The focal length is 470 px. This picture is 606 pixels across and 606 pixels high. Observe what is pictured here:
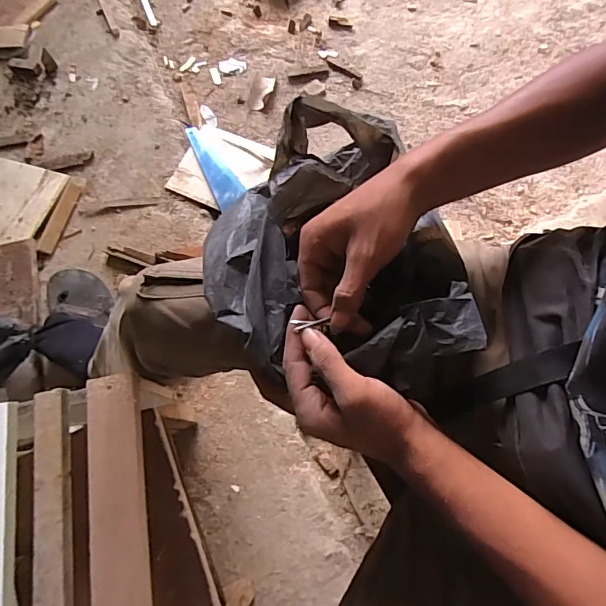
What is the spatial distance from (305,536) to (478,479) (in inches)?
23.42

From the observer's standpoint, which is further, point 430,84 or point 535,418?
point 430,84

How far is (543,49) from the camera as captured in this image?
1.156 metres

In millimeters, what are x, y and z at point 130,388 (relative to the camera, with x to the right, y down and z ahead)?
(-189, 92, 550)

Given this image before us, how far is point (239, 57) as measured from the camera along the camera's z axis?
1.210 meters

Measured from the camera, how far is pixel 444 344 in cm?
33.2

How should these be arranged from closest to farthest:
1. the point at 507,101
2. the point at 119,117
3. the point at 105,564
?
the point at 507,101 < the point at 105,564 < the point at 119,117

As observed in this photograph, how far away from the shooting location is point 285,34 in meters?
1.224

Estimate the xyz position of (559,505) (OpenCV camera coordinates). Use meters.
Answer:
(0.181, 0.141, 0.327)

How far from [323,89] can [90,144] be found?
1.891 ft

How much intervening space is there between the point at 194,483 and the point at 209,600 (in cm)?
25.8

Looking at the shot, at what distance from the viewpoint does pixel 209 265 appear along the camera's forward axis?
0.424m

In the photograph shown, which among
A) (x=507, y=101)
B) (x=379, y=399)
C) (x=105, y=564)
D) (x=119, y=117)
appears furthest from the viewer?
(x=119, y=117)

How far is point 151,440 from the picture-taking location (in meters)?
0.688

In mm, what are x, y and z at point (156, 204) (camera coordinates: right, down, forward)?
(-319, -221, 1053)

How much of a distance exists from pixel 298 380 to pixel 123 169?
911mm

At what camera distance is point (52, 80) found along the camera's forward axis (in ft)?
3.841

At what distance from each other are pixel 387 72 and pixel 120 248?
2.613 ft

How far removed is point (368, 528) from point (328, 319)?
64.4 cm

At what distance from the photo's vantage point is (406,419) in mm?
328

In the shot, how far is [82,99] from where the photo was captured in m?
1.152

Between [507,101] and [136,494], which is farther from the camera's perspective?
[136,494]
